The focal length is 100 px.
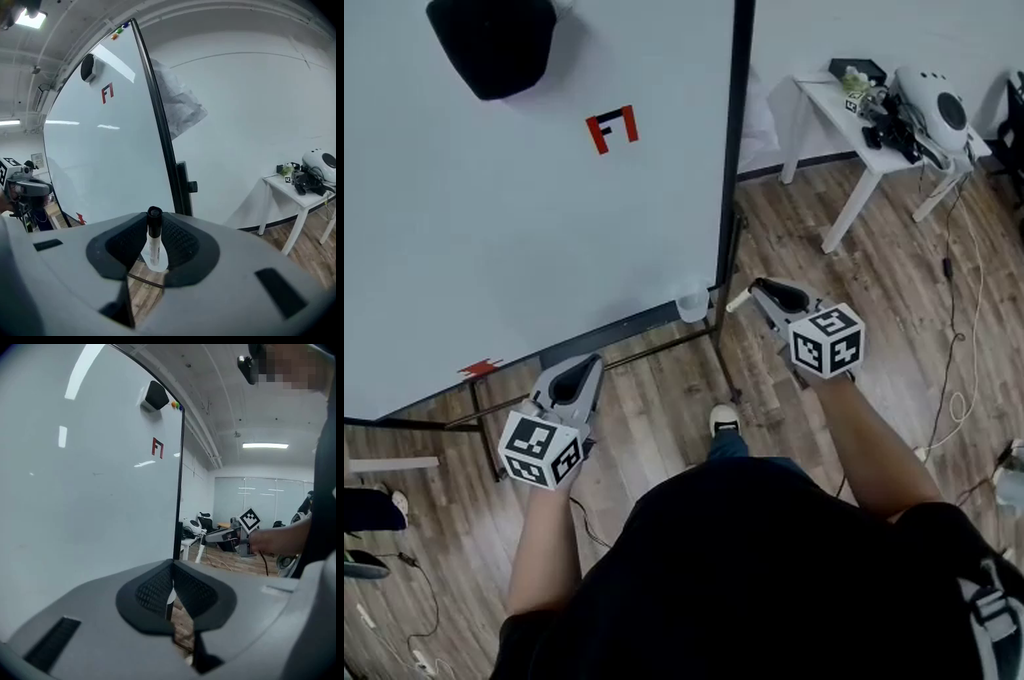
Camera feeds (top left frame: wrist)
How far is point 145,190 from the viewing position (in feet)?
0.835

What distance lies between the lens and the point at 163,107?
0.216 m

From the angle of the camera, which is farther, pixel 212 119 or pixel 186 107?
pixel 212 119

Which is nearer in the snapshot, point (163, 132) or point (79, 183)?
point (163, 132)

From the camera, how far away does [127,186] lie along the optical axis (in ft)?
0.887

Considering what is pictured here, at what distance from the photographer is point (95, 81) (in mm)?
221

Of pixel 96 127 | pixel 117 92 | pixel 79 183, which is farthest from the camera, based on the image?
pixel 79 183

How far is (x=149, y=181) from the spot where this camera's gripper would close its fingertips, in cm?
14.2

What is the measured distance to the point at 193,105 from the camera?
0.205 m

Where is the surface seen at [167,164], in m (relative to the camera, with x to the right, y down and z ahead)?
(-0.001, -0.008, 0.218)

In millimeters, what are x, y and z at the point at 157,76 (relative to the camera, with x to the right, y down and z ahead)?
(-18, -228, 192)

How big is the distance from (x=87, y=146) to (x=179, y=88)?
0.356 meters

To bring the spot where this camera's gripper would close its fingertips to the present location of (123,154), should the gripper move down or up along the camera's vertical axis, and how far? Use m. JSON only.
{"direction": "up", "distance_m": 0.089}

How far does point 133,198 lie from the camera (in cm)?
27.4

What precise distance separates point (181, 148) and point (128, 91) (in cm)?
21.3

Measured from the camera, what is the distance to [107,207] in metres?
0.325

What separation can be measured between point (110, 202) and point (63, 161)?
1.428ft

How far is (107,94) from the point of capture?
0.221 metres

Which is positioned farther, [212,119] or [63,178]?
[63,178]

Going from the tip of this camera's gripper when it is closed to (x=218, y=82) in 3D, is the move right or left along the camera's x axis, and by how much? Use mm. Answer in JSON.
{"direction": "right", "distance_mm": 213}

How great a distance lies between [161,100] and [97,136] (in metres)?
0.234

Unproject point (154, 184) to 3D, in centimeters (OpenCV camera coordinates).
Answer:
(-3.3, 4.0, 24.2)

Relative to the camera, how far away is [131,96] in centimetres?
20.6

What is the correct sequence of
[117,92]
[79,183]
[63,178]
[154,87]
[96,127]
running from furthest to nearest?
[63,178], [79,183], [96,127], [117,92], [154,87]

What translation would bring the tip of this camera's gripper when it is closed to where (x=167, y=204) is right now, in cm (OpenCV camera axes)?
(2.1, 4.2, 13.9)

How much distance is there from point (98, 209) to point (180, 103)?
49.5 centimetres

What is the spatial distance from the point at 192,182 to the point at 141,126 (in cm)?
17.2
